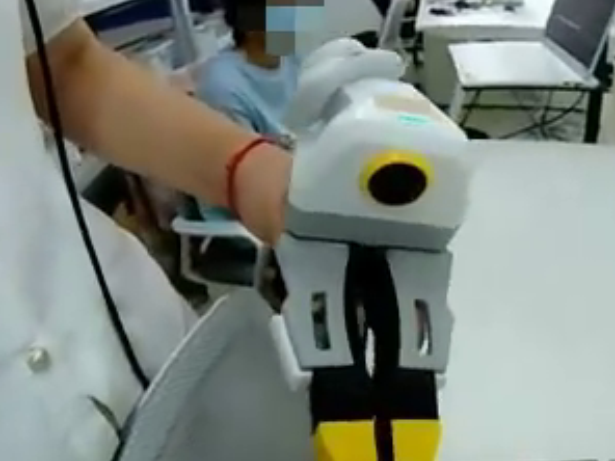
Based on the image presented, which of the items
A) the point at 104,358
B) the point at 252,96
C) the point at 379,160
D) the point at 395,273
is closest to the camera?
the point at 379,160

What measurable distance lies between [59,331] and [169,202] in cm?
94.9

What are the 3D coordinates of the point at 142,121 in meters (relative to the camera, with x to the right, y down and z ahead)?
(-0.128, -0.088, 0.316)

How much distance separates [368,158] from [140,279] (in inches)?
8.16

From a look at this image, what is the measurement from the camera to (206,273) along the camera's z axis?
1.235m

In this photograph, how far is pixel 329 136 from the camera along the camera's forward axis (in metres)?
0.160

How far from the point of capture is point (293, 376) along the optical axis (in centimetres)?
16.4

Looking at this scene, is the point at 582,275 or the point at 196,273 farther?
the point at 196,273

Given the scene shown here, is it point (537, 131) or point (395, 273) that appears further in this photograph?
point (537, 131)

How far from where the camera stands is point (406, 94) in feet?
0.570

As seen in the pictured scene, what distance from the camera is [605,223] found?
1.615 ft

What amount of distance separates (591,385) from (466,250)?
0.746 ft

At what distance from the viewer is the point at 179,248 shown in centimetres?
120.1

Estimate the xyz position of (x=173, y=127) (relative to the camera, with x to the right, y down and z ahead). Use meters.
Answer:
(-0.099, -0.078, 0.308)

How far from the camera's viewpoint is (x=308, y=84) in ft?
0.556

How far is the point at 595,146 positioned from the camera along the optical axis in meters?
0.671

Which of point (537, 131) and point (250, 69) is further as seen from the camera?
point (537, 131)

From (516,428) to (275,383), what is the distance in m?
0.203

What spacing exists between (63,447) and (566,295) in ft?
1.535

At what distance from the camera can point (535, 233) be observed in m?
0.503

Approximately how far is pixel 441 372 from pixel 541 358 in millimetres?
256

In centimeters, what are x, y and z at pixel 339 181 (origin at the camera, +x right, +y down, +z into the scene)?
(1.2, -1.9, 16.7)

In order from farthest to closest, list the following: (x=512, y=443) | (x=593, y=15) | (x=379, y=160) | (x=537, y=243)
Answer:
1. (x=593, y=15)
2. (x=537, y=243)
3. (x=512, y=443)
4. (x=379, y=160)
